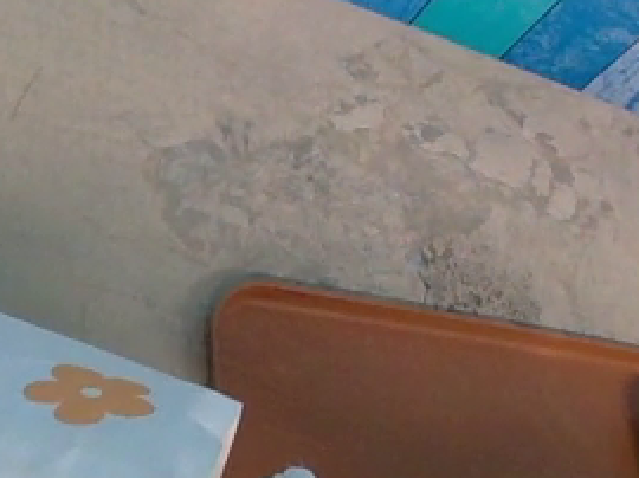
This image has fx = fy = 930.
### the spot at pixel column 602, row 110 or the flat brown tray near column 488, row 415 nearer to camera
The flat brown tray near column 488, row 415.

### the spot at pixel column 635, row 233 or the spot at pixel column 185, row 62 nearer to camera
The spot at pixel column 185, row 62.

### the spot at pixel column 446, row 43 or the spot at pixel column 249, row 408 nearer to camera
The spot at pixel column 249, row 408.

### Length of the straight line joining the flat brown tray near column 488, row 415 and the spot at pixel column 602, row 110 (inches)? Roughly is fine.
Roughly 14 inches.

### Determine the distance from the spot at pixel column 185, row 62 to the spot at pixel column 27, row 69. In inches, please. Roughly is fine.
Roughly 4 inches.

### Distance of the spot at pixel column 27, row 69 from the lens (inches)? Roughly is fine.
Roughly 19 inches.

### Let me know the depth of the spot at pixel column 157, row 214. In inches, please. Roughly is fine.
Roughly 19 inches.

